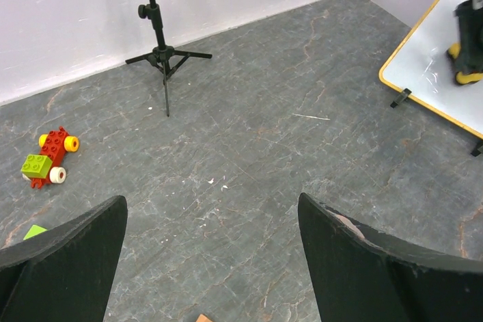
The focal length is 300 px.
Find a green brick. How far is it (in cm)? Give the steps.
Location: (36, 167)
Edge pixels: (30, 178), (42, 155)
Apparent size = √((42 - 30)² + (178 - 155)²) = 26 px
True size ≈ 4.2 cm
Distance from the camera = focal length · true size / apparent size = 300 · 4.2 / 26 = 48.5 cm
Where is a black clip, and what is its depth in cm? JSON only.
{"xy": [406, 92], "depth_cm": 53.8}
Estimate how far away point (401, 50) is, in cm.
54.9
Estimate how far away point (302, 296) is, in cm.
39.6
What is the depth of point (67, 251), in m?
0.088
